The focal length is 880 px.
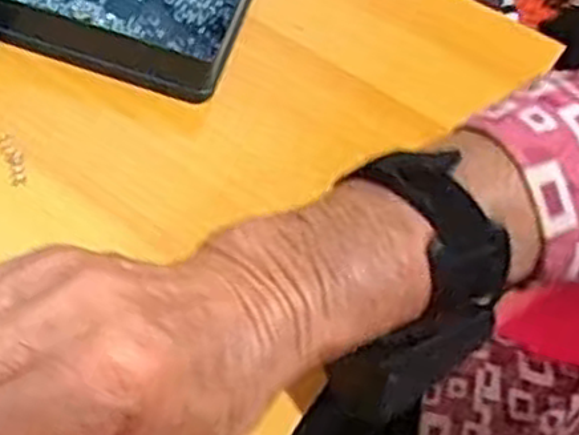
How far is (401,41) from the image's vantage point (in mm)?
517

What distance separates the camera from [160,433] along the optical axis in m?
0.254

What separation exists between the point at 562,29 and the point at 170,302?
2.402 ft

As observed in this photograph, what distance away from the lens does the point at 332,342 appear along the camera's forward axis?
309 millimetres

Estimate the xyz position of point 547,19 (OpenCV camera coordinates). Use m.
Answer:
(0.223, -0.183, 0.890)

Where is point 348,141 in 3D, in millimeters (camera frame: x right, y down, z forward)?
(27, -39, 471)

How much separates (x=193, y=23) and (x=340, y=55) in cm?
8.2

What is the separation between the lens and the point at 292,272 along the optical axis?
1.005 ft

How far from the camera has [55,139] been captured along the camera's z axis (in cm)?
43.2

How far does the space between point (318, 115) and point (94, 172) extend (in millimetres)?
123

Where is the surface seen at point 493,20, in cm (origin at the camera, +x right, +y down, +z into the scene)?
(10.8, -11.2, 54.0)

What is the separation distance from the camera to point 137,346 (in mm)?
237

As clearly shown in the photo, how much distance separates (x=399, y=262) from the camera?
321mm

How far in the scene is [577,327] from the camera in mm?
509

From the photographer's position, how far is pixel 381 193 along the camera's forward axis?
0.334 m
